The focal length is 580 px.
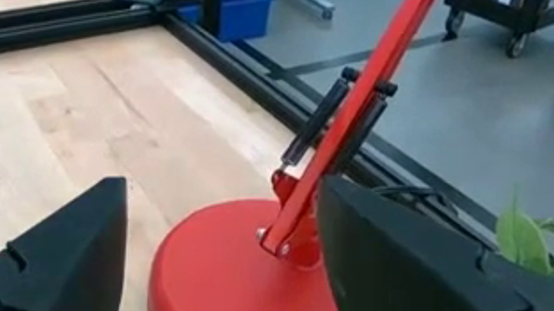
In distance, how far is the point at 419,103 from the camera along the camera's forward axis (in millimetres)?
2350

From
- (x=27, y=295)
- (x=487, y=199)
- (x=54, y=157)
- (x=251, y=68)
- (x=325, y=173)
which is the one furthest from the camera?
(x=487, y=199)

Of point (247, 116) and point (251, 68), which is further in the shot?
point (251, 68)

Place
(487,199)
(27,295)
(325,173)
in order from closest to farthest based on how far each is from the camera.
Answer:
(27,295), (325,173), (487,199)

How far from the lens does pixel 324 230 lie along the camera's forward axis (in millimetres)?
108

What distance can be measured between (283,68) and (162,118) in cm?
195.5

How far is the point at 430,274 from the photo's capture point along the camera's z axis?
75mm

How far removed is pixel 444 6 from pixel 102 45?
279.6 centimetres

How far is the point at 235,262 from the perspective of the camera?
36.3cm

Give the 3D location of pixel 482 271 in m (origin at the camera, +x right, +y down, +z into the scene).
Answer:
(0.023, 0.013, 0.075)

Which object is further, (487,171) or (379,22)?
(379,22)

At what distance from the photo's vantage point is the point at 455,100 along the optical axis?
2415 millimetres

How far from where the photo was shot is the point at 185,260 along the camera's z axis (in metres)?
0.358

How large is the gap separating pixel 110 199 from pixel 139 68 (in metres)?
0.533

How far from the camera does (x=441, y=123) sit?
2259 millimetres

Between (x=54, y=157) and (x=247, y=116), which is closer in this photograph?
(x=54, y=157)

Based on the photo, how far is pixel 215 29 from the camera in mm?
735

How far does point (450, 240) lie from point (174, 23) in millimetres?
629

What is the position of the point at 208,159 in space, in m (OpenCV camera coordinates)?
(-0.059, 0.003, 0.488)

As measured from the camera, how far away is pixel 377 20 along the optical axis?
2.994 meters

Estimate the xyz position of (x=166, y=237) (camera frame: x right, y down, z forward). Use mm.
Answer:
(-73, 53, 374)

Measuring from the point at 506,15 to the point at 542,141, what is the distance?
0.781 meters

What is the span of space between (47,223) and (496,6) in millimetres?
2969
